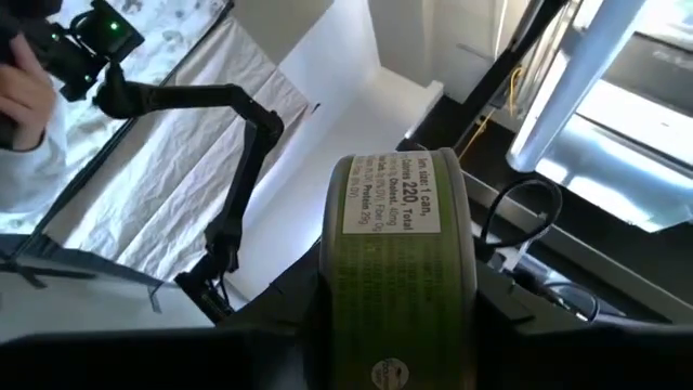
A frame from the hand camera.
| the tin seen at (337, 293)–the point at (323, 59) distance | 7.2 feet. |
| the point at (216, 121) range from camera | 5.2 feet. |
| measured distance the point at (337, 57) to the point at (276, 24) | 2.1 feet. |
| depth reading for the point at (337, 57) | 7.1 feet. |
| the point at (276, 24) vs the tin seen at (337, 293) closest | The tin seen at (337, 293). |
